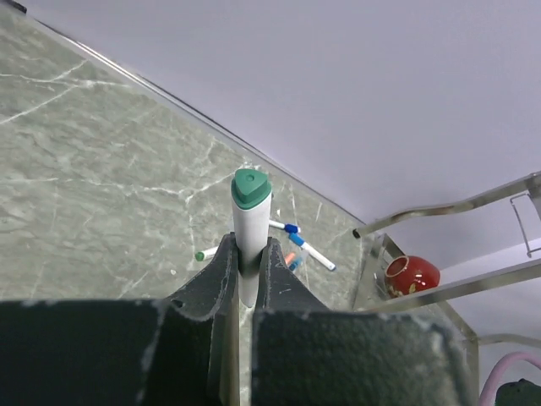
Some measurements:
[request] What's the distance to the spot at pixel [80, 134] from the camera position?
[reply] roughly 428 millimeters
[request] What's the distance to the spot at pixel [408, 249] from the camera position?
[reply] roughly 926 millimeters
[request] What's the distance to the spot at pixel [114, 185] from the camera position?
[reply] roughly 428 millimeters
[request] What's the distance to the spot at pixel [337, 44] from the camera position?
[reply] roughly 485 millimeters
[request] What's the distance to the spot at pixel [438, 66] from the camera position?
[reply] roughly 503 millimeters
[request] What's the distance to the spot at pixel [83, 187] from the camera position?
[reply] roughly 399 millimeters
